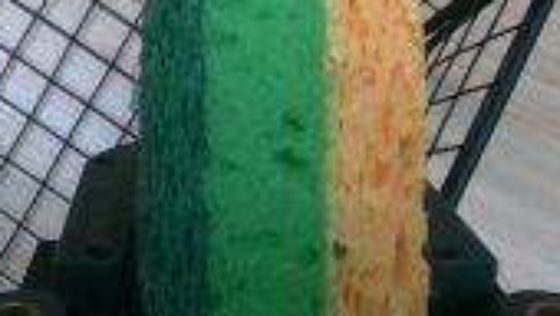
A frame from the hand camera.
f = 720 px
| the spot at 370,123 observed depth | 6.6 cm. |
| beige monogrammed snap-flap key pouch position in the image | Can't see any beige monogrammed snap-flap key pouch. |
